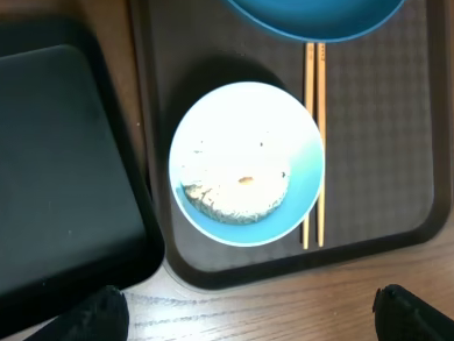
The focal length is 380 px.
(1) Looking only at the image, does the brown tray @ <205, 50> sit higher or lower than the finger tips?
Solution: higher
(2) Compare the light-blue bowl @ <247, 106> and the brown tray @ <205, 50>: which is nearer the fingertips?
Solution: light-blue bowl
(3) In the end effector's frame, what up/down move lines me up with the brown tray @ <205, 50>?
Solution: up 2.5 cm
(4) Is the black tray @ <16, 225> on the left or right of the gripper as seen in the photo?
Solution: left
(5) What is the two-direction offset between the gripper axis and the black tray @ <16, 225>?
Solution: left 16.8 cm and down 8.2 cm
